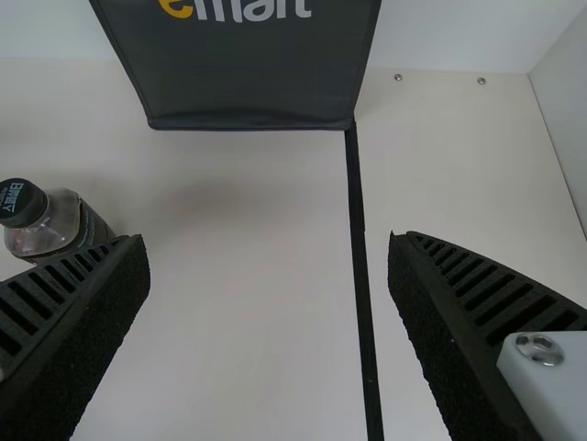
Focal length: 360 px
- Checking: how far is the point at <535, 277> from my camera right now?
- The depth is 46.1 cm.
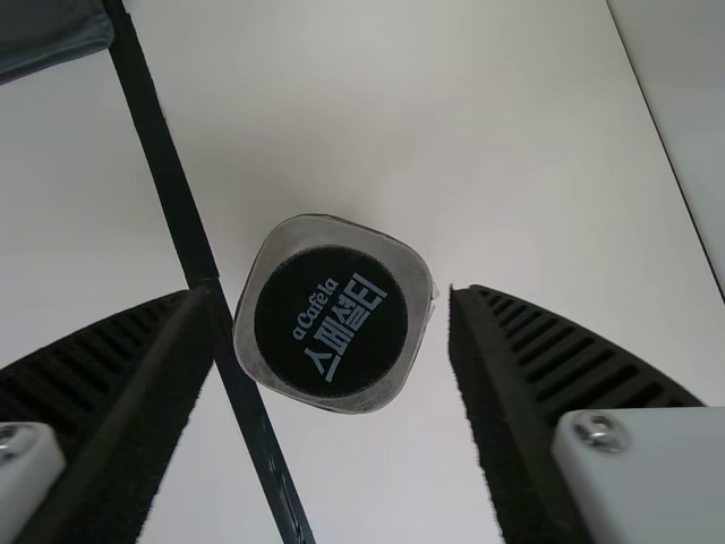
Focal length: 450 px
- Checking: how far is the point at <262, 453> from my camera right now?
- The depth is 27.1 cm.
